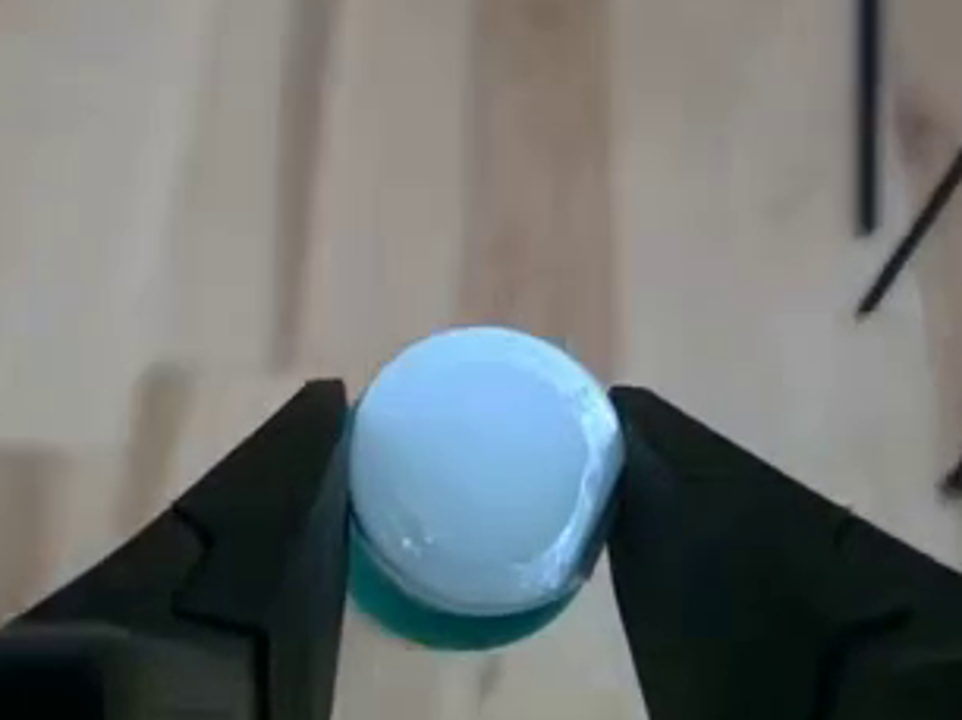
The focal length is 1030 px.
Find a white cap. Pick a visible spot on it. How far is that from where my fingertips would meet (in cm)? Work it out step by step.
Where the fingertips would meet: at (480, 426), depth ≈ 10.9 cm
White cap: at (488, 451), depth ≈ 9.6 cm
Forward = object depth - fingertip depth = 9.6 - 10.9 = -1.3 cm
Right of the fingertips ≈ 0.0 cm
Down from the fingertips ≈ 0.0 cm
Distance = √(forward² + right² + down²) = √((-1.3)² + 0.0² + 0.0²) = 1.3 cm
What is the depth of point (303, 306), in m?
0.300
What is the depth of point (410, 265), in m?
0.305
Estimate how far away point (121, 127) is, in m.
0.328
